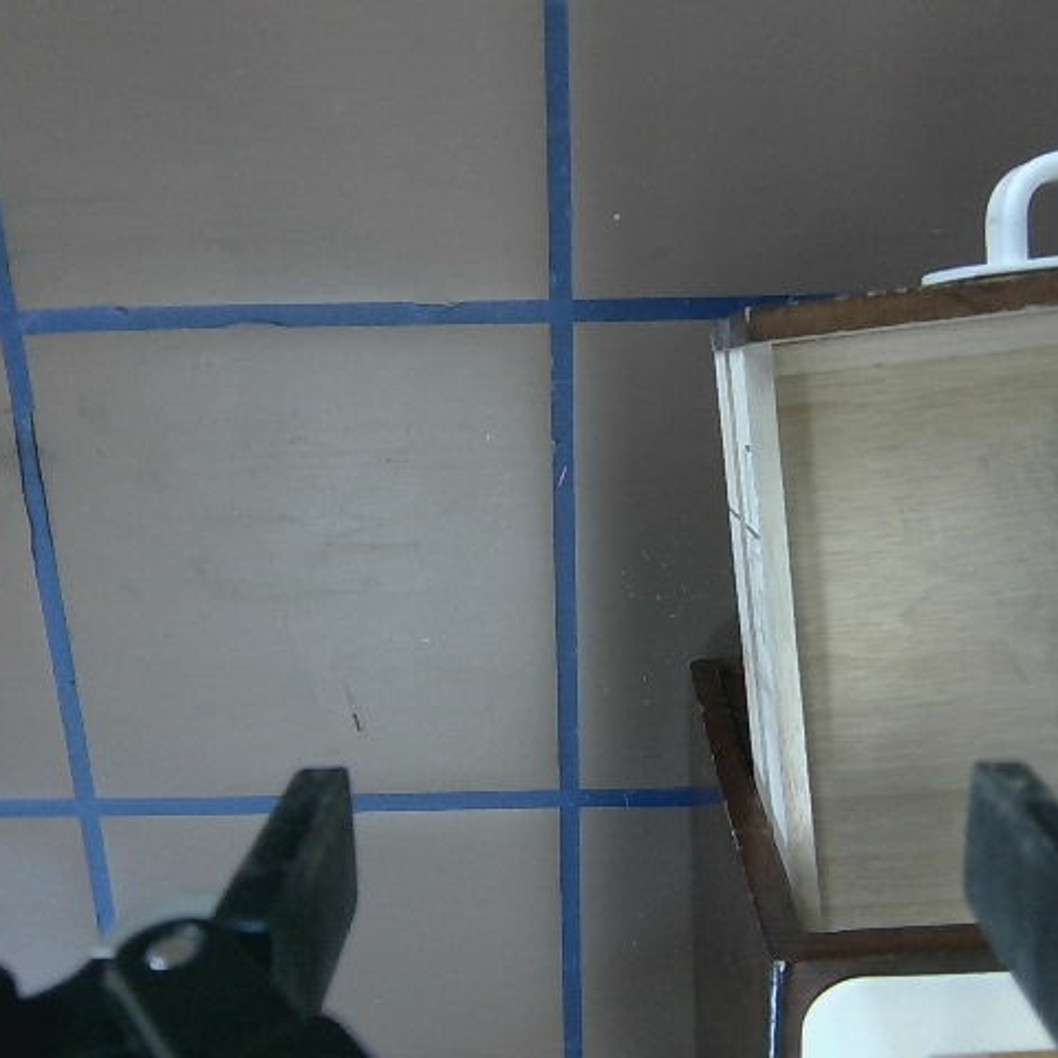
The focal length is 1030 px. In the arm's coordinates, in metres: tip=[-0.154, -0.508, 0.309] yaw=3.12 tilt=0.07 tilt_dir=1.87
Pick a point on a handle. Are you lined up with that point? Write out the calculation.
Handle: pixel (1012, 203)
Where the gripper would land: (612, 427)
Gap right in the picture ≈ 0.114 m
Gap up in the picture ≈ 0.088 m
Picture right, in the arm's axes = (cos(yaw), sin(yaw)) = (cos(3.12), sin(3.12)) = (-1.000, 0.022)
Picture up, in the arm's axes = (-sin(yaw), cos(yaw)) = (-0.022, -1.000)
Move = gap right * picture right + gap up * picture up = 0.114 * (-1.000, 0.022) + 0.088 * (-0.022, -1.000) = (-0.116, -0.085) m
Goal = tip + move = (-0.154, -0.508) + (-0.116, -0.085) = (-0.270, -0.593) m
Length of the move = sqrt((-0.116)^2 + (-0.085)^2) = 0.144 m
Lined up (within 0.02 m)? 0.144 >= 0.02, so no
